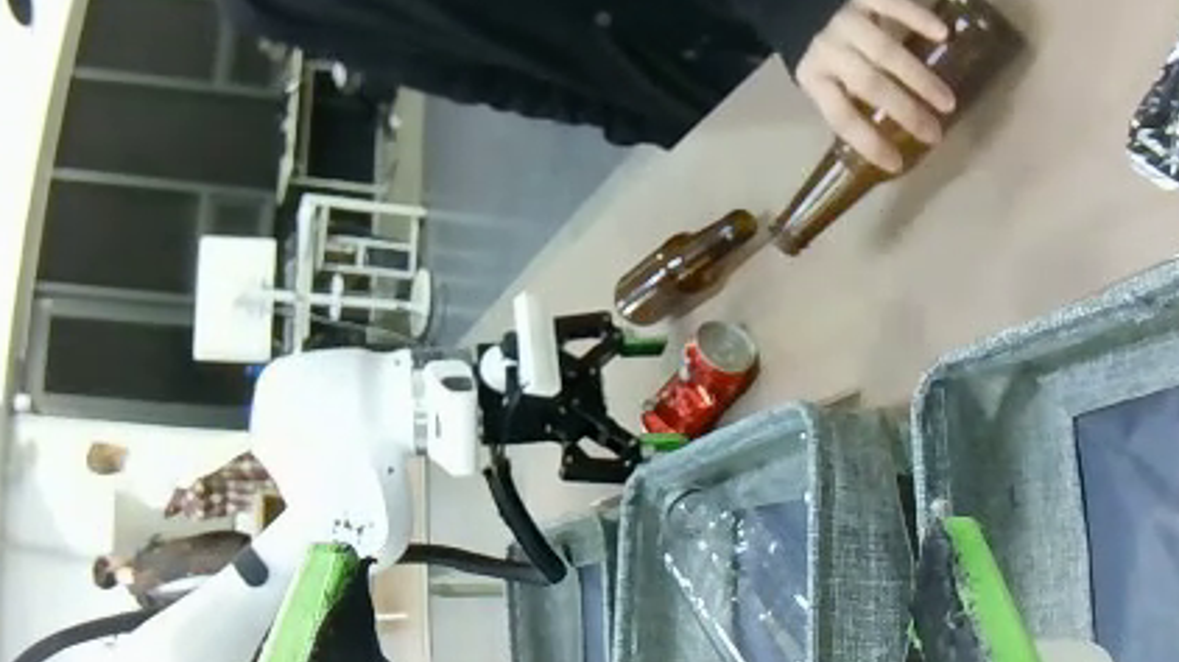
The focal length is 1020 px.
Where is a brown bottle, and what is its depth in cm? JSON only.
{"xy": [982, 46], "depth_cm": 54.7}
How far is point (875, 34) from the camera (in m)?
0.57
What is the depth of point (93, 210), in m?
5.46
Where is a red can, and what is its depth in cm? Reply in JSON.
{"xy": [719, 367], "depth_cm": 78.5}
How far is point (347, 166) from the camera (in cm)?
590.9
